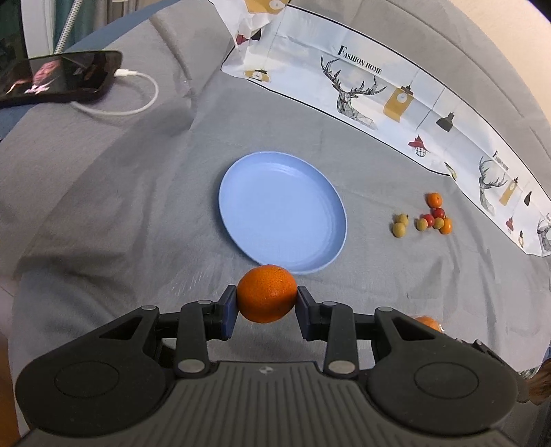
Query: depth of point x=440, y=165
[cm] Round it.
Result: 61
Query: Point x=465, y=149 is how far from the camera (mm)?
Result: 614
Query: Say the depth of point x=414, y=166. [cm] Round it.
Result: 57
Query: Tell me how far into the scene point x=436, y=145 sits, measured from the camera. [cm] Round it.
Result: 64
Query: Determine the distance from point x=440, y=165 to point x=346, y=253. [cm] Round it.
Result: 49
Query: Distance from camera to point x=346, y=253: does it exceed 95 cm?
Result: no
